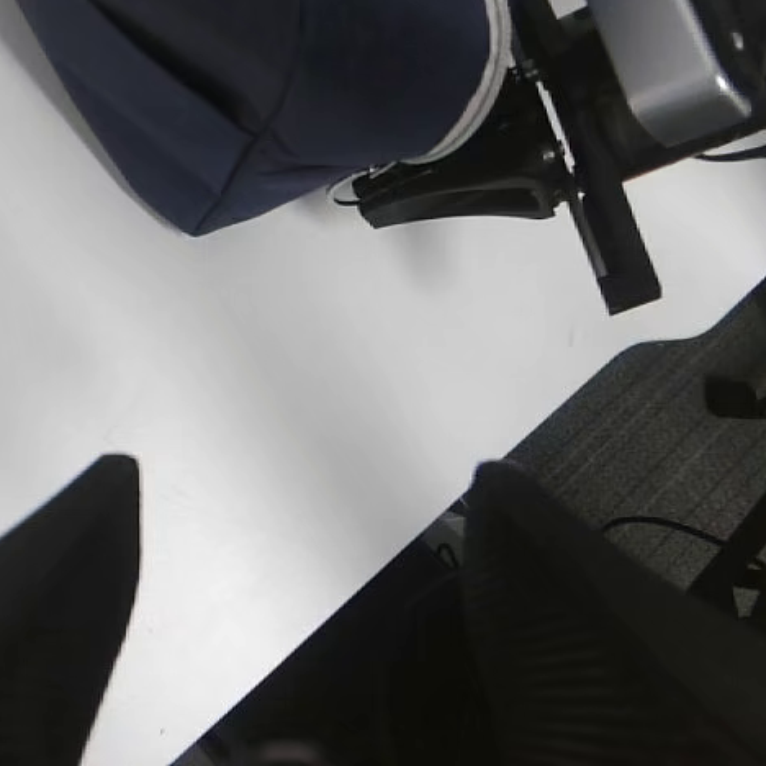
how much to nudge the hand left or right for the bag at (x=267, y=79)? left 1.2 cm
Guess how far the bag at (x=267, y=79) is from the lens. 21.5 cm
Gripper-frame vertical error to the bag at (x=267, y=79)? up 6.2 cm
